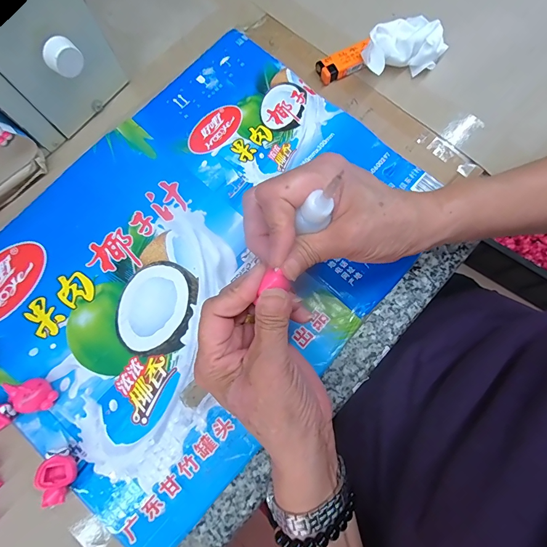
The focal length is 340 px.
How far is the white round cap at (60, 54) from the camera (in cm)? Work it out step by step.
Endpoints: (46, 41), (79, 74)
Real size ≈ 3.6 cm
Apparent size = √((79 − 46)² + (74 − 41)²) = 47 px
Distance from the camera = focal length × real size ÷ apparent size = 340 × 3.6 ÷ 47 = 26.0 cm
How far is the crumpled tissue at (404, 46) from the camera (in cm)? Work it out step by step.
Endpoints: (364, 48), (447, 48)
Real size ≈ 8.1 cm
Apparent size = 447 − 364 = 83 px
Distance from the camera = focal length × real size ÷ apparent size = 340 × 8.1 ÷ 83 = 33.2 cm
